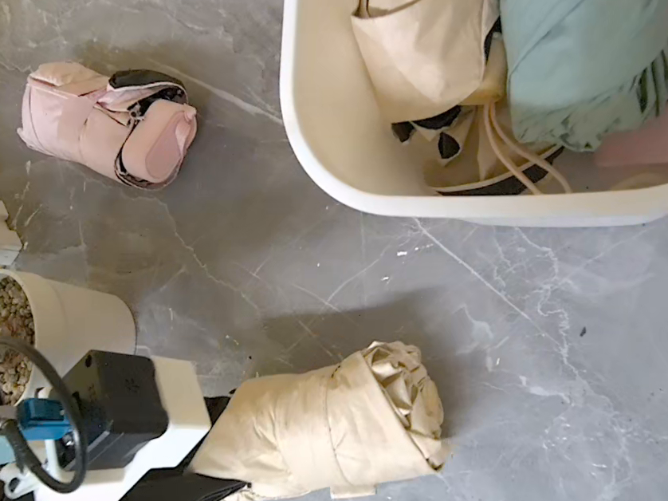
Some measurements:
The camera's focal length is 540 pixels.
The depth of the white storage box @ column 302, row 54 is 0.203 meters.
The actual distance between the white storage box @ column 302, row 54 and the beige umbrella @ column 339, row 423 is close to 0.162 meters.
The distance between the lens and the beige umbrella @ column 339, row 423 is 0.272 meters.
